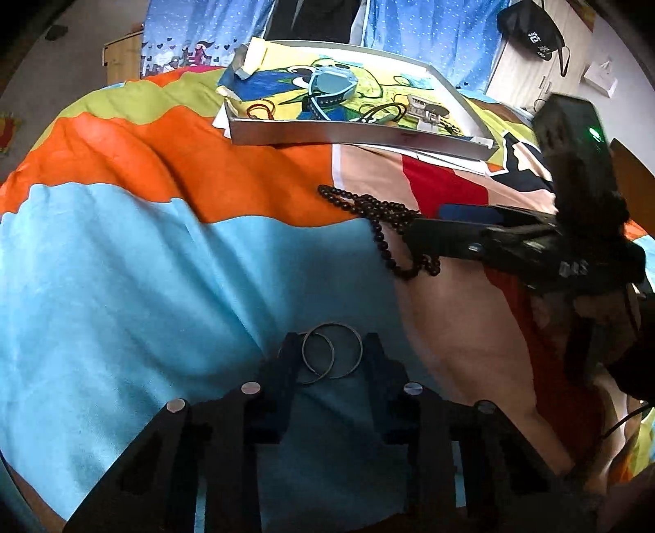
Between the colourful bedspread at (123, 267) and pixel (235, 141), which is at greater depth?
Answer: pixel (235, 141)
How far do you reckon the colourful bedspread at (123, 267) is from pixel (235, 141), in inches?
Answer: 6.5 in
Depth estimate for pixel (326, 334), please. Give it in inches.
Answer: 4.6 in
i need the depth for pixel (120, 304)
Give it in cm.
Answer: 7.5 cm
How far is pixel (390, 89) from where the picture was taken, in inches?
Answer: 12.0 in
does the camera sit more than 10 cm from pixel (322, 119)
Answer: yep
